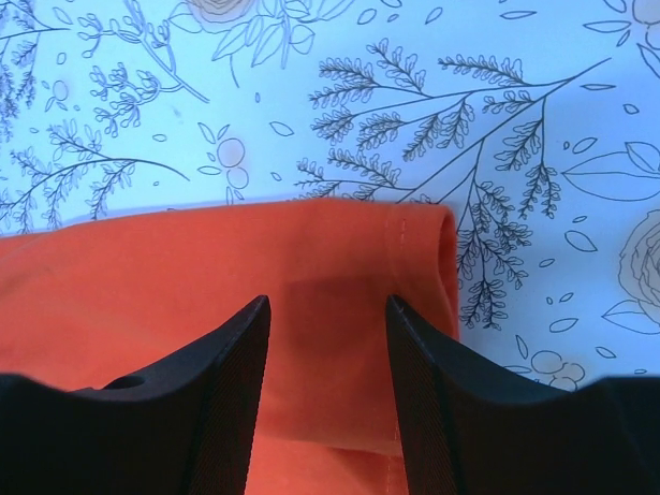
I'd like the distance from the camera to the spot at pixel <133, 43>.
17.1 centimeters
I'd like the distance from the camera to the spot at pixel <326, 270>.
15.2 centimeters
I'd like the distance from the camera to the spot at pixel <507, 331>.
14.2 centimeters
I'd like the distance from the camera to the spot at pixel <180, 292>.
17.9 centimeters
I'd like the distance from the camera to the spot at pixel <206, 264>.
17.2 centimeters
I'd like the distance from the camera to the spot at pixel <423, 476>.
9.0 centimeters
